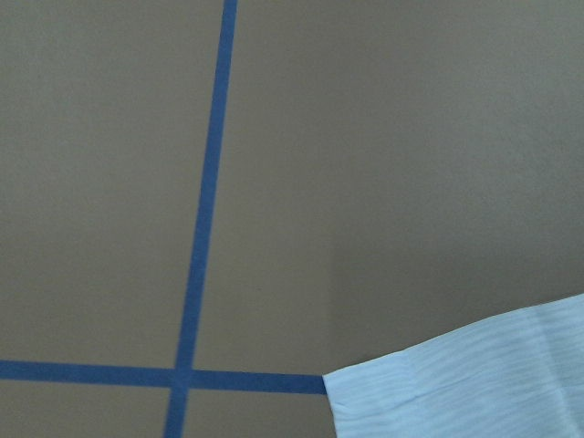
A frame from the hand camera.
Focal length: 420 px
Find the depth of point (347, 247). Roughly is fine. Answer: roughly 263 millimeters
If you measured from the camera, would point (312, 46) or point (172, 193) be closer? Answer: point (172, 193)
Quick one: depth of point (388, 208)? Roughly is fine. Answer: roughly 273 millimeters
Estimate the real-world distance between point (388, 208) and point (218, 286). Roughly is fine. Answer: roughly 117 millimeters
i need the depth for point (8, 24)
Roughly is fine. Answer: roughly 296 millimeters
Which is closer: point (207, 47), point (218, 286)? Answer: point (218, 286)
